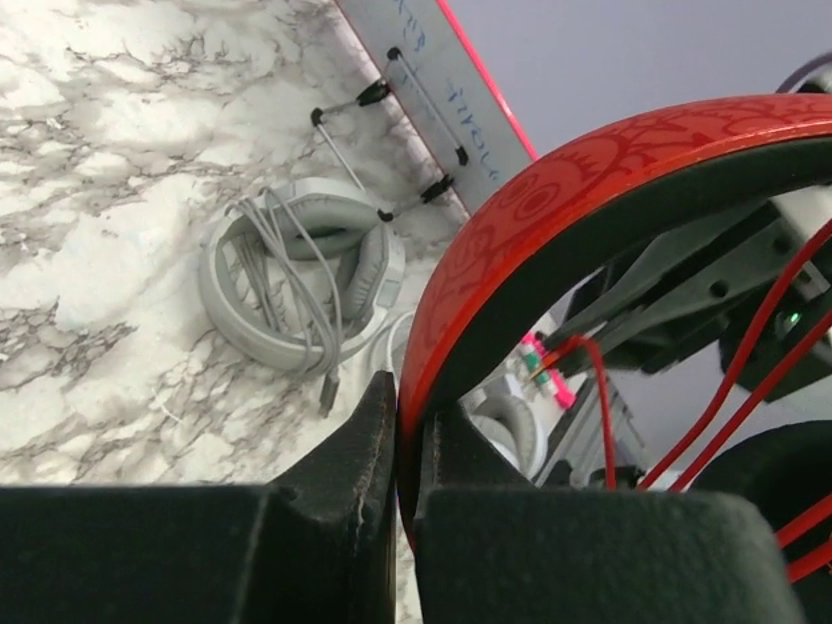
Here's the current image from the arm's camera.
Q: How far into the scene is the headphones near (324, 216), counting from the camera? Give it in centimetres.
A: about 54.2 cm
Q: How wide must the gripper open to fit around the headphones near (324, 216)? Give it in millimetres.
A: about 192 mm
